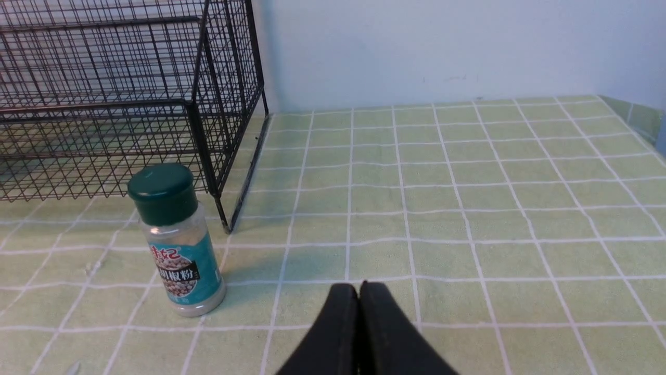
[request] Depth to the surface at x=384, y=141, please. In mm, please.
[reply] 515
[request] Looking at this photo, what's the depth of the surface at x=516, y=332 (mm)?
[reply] 300
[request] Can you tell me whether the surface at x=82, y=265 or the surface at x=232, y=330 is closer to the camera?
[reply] surface at x=232, y=330
